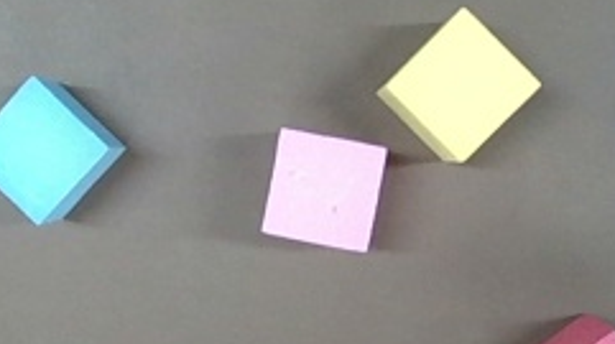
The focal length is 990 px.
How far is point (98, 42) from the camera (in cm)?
60.6
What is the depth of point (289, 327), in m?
0.623
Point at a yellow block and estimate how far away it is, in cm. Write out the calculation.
Position in the image: (463, 82)
Opposite edges: (415, 132), (502, 46)
Apparent size = √((502 − 415)² + (132 − 46)²) = 122 px
True size ≈ 6.6 cm
Depth = focal length × true size / apparent size = 990 × 6.6 / 122 = 53.6 cm
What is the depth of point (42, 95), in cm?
55.1
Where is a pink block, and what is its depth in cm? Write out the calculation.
Position in the image: (325, 179)
Opposite edges: (270, 180), (375, 200)
Apparent size = √((375 − 270)² + (200 − 180)²) = 107 px
True size ≈ 6.0 cm
Depth = focal length × true size / apparent size = 990 × 6.0 / 107 = 55.5 cm
